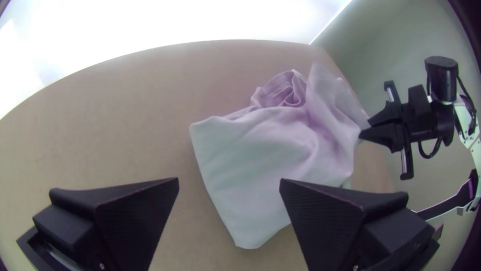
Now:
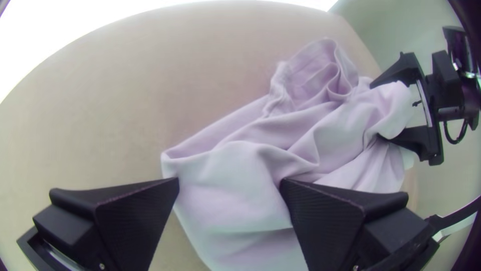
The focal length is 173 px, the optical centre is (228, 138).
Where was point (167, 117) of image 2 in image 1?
[192, 114]
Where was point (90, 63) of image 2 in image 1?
[140, 75]
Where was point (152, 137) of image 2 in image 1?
[183, 123]
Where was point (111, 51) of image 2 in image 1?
[155, 71]
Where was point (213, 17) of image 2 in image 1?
[219, 55]
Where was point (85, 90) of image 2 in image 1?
[138, 91]
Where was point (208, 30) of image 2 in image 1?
[215, 64]
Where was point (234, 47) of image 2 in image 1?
[231, 77]
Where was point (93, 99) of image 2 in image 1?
[145, 98]
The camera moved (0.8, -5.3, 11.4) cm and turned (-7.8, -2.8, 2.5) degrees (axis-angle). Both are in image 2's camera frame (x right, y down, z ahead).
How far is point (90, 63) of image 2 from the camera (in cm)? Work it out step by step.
Same point in image 1: (140, 75)
Lens distortion: too large to triangulate
Depth ≈ 13.1 cm
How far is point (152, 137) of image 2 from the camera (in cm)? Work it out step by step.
Same point in image 1: (183, 123)
Lens distortion: too large to triangulate
Depth ≈ 13.5 cm
